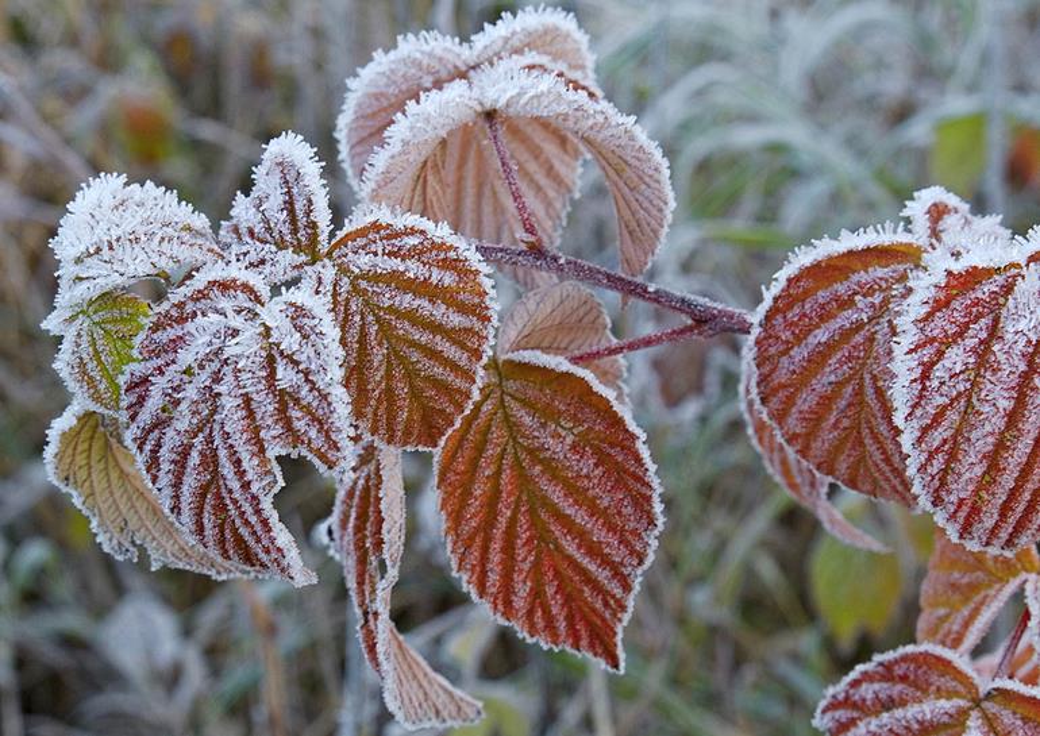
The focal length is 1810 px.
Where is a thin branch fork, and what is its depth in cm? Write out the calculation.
Position in the image: (624, 286)
Edge pixels: (476, 243), (748, 324)
Apparent span = √((748 − 476)² + (324 − 243)²) = 284 px
True span ≈ 5.5 cm
Depth = focal length × true span ÷ apparent span = 1810 × 5.5 ÷ 284 = 35.1 cm
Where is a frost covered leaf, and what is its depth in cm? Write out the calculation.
Position in the image: (551, 505)
Edge pixels: (522, 351), (581, 651)
Apparent span = √((581 − 522)² + (651 − 351)²) = 306 px
True span ≈ 5.7 cm
Depth = focal length × true span ÷ apparent span = 1810 × 5.7 ÷ 306 = 33.7 cm
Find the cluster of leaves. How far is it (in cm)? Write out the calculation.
Position in the image: (380, 355)
Edge pixels: (66, 490), (666, 220)
Apparent span = √((666 − 66)² + (490 − 220)²) = 658 px
True span ≈ 12.1 cm
Depth = focal length × true span ÷ apparent span = 1810 × 12.1 ÷ 658 = 33.3 cm
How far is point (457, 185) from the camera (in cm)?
39.1
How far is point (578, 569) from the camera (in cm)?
33.9
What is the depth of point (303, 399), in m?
0.305
